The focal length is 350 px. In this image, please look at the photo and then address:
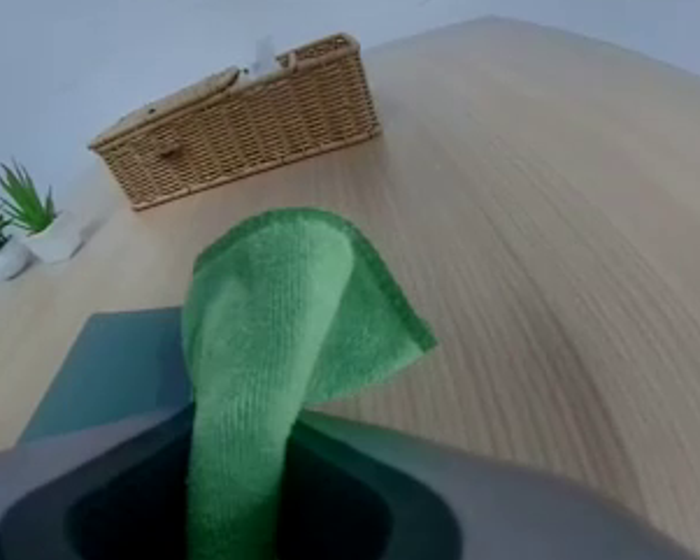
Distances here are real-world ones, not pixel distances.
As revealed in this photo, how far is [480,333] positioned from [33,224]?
420 mm

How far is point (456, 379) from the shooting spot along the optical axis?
0.499 ft

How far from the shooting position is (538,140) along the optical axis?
0.864 ft

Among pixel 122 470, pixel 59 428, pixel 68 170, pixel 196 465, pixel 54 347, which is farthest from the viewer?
pixel 68 170

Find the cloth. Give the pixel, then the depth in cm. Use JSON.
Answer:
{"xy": [277, 326], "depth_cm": 9.4}

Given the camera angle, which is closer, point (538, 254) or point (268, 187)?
point (538, 254)

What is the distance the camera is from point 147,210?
1.144 ft

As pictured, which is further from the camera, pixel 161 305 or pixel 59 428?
pixel 161 305

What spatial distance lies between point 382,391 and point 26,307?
0.35 metres

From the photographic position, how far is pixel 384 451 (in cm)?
8.0

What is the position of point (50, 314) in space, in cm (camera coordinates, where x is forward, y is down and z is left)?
(24.2, 4.1, 26.7)

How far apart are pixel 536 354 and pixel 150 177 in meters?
0.37

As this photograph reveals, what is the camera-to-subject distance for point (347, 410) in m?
0.15

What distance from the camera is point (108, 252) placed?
0.30 meters

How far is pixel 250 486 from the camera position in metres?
0.08

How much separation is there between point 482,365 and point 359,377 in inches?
2.30

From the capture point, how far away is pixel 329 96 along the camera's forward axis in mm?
298

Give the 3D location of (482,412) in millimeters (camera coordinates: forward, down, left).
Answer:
(140, 52, -53)
